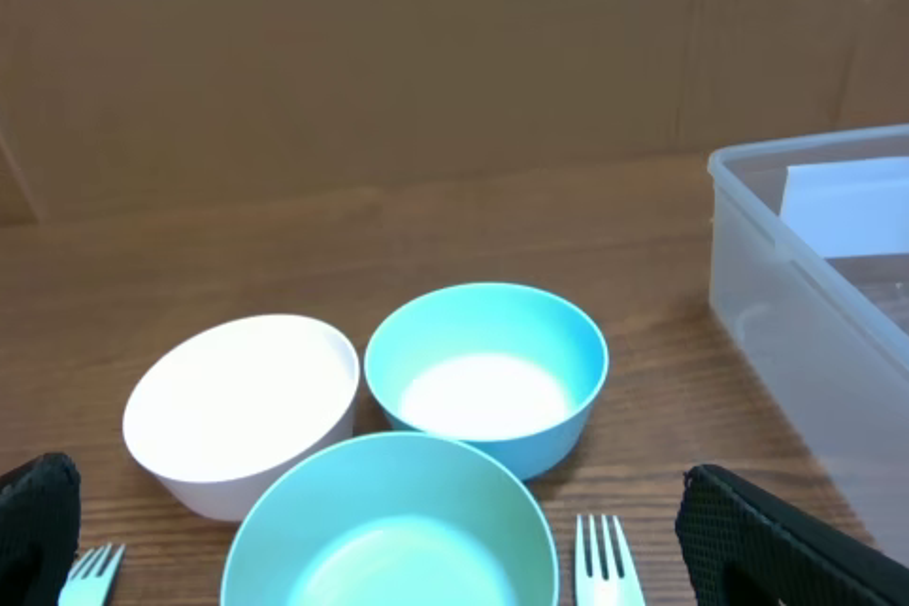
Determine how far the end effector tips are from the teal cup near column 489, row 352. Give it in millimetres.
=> About 283 millimetres.
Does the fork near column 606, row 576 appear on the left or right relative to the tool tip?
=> Right.
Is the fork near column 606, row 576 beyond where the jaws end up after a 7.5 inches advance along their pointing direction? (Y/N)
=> N.
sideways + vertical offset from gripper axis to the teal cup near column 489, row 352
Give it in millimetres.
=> Right 63 millimetres, down 136 millimetres.
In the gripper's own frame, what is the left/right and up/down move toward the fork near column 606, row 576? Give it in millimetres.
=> Right 90 millimetres, down 146 millimetres.
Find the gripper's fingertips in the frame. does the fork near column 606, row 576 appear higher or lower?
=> Lower.
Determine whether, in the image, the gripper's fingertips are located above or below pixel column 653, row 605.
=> Above.
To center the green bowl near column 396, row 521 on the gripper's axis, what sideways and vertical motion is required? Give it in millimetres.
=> Right 6 millimetres, down 150 millimetres.
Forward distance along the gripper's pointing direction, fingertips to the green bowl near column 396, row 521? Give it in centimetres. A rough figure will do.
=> About 12 centimetres.
